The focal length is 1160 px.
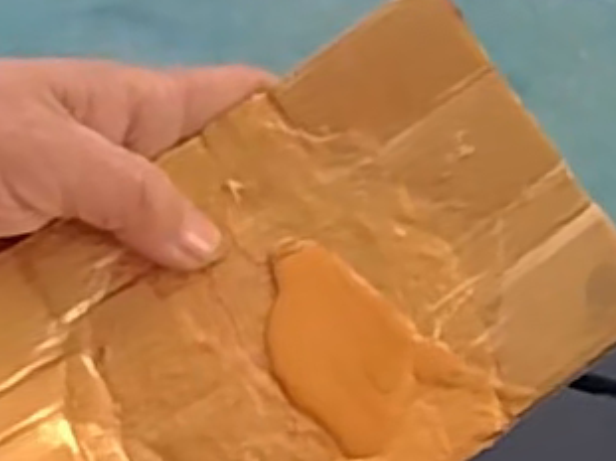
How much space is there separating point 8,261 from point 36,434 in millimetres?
46

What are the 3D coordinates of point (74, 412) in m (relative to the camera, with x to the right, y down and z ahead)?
(-0.058, 0.046, 0.298)

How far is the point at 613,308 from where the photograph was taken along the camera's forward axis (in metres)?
0.299

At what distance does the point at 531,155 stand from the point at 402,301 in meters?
0.053

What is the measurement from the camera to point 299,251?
1.029ft

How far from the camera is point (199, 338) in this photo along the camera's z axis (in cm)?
30.6

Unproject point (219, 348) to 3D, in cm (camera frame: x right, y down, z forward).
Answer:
(-2.3, 3.1, 30.6)

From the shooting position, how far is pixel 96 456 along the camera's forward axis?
0.296 m

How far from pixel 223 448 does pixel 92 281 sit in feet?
0.184

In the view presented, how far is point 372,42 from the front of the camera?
0.317 meters

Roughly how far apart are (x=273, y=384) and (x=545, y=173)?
93mm

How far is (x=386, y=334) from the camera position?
0.306m

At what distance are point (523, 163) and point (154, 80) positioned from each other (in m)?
0.101

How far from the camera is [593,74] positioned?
1399 mm

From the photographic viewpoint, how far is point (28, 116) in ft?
0.922

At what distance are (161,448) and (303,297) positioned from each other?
5.3 cm

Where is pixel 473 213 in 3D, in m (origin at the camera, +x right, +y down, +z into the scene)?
(0.045, -0.005, 0.316)

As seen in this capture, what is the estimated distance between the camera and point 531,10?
56.33 inches
